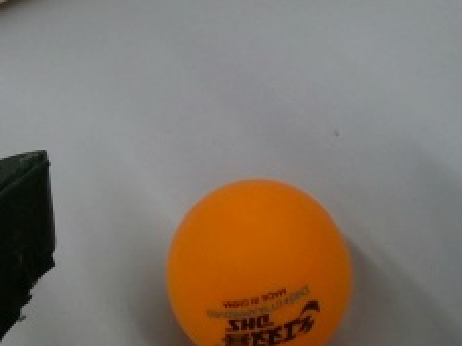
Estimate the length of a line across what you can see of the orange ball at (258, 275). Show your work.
Real size ≈ 3.7 cm
Edges: (169, 275), (351, 275)
Size in pixels = 351 − 169 = 182 px
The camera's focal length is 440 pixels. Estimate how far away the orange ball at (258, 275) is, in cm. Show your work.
Distance = focal length × real size / size in pixels = 440 × 3.7 / 182 = 8.9 cm
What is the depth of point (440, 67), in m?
0.158
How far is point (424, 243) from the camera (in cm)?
12.1
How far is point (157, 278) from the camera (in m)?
0.119
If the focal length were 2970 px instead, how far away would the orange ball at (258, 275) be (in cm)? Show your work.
Distance = focal length × real size / size in pixels = 2970 × 3.7 / 182 = 60.4 cm
